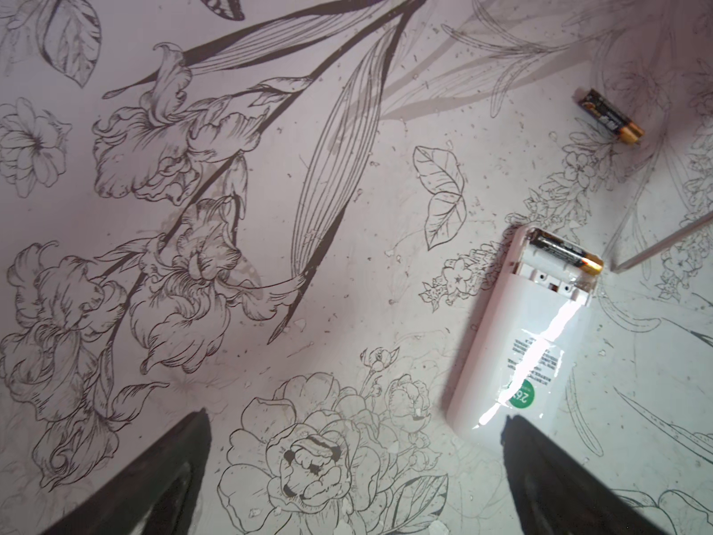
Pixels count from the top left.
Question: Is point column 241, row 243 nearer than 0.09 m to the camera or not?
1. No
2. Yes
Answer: 1.

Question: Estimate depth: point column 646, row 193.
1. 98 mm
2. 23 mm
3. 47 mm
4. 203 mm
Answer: 4.

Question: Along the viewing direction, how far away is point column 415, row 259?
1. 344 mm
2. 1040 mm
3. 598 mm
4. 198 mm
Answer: 4.

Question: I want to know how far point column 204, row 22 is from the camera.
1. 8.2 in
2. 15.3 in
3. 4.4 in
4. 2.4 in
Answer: 1.

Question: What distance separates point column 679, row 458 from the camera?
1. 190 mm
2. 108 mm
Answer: 1.

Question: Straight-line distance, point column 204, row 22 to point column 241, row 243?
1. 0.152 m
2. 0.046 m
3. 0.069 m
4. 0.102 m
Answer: 1.

